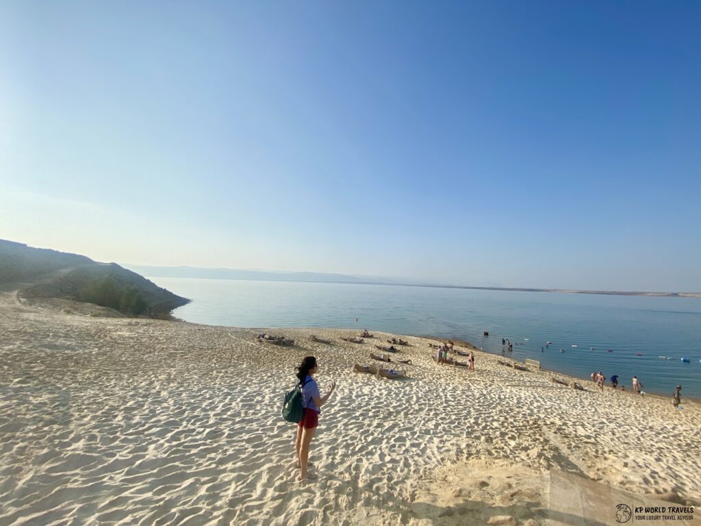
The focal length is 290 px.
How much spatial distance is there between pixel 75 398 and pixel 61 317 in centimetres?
1804

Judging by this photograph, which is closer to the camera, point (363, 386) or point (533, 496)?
point (533, 496)

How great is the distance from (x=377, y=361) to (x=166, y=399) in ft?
44.1

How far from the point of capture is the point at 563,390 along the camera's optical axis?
15.2 metres

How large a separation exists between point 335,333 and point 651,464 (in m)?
31.2

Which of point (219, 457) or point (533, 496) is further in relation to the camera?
point (219, 457)

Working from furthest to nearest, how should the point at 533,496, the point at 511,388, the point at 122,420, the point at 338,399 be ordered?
the point at 511,388, the point at 338,399, the point at 122,420, the point at 533,496

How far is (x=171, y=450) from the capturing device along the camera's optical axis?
5906 millimetres

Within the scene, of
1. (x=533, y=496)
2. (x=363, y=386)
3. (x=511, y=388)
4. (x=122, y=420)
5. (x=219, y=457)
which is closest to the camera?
(x=533, y=496)

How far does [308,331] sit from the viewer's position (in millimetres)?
35812

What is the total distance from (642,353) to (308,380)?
2046 inches

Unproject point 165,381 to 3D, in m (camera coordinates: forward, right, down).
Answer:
(10.06, -6.33, 4.06)

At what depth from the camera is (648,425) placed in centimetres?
1050

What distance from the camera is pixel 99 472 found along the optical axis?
5.04 metres

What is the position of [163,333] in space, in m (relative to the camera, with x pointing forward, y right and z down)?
(19.81, -12.60, 4.77)

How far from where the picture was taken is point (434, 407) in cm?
973

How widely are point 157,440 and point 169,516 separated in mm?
2465

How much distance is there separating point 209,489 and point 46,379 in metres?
7.85

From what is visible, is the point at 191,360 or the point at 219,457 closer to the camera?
the point at 219,457

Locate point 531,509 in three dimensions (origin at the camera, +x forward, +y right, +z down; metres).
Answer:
(4.50, 2.77, 3.77)

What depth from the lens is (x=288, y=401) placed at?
5.00 metres

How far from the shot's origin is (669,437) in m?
9.52

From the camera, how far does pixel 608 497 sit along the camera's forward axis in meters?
4.79
